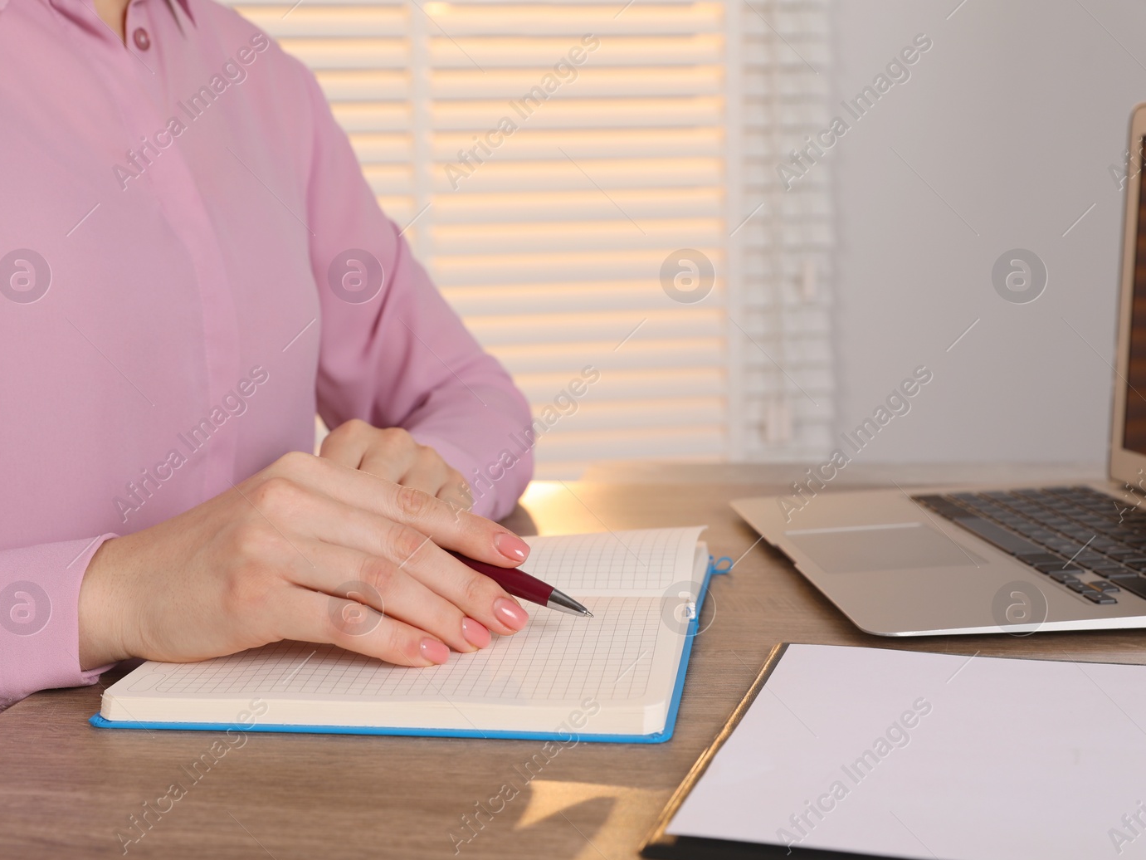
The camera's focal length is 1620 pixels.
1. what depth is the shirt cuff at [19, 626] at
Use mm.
roughly 585 mm
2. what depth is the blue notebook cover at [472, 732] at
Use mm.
roughly 533 mm
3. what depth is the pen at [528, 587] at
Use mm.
roughly 609 mm
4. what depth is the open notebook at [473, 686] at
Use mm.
roughly 553 mm
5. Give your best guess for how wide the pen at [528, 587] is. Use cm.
roughly 0.9 cm
